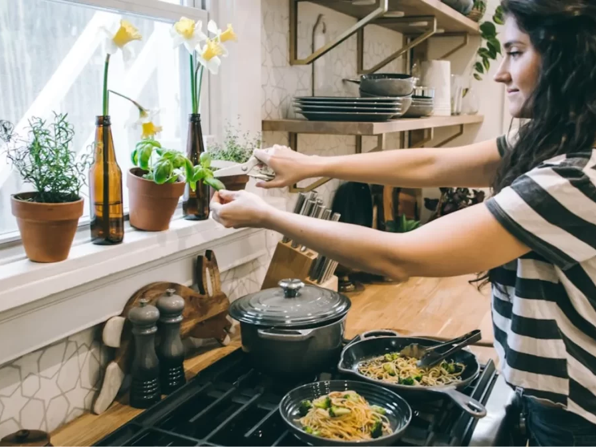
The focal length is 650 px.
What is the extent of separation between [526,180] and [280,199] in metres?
0.93

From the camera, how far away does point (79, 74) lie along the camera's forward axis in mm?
1331

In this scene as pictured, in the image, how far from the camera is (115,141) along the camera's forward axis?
56.7 inches

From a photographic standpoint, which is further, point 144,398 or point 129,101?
point 129,101

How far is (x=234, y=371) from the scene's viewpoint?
134 centimetres

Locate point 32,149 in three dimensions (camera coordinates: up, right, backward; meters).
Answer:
(0.12, -0.44, -1.08)

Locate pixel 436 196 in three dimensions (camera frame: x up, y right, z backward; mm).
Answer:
(131, 666, -3119)

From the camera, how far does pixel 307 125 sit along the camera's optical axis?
1.77 metres

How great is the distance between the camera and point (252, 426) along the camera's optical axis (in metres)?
1.13

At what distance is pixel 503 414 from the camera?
121cm

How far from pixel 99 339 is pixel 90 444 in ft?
0.73

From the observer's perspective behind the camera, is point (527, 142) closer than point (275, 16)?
Yes

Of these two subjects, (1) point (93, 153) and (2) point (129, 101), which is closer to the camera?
(1) point (93, 153)

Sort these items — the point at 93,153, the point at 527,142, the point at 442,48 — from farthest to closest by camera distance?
the point at 442,48
the point at 93,153
the point at 527,142

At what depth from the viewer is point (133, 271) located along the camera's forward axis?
1.30 metres

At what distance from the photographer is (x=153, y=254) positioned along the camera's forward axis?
132 cm

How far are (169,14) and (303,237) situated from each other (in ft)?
2.45

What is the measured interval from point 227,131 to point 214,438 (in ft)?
2.64

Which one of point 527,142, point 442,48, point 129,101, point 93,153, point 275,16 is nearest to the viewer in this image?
point 527,142

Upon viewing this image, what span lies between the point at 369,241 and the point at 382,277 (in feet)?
4.21

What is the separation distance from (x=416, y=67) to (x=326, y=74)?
0.61 meters

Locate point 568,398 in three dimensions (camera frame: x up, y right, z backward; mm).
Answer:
(-267, 413, -996)

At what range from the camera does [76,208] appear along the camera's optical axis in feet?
3.56
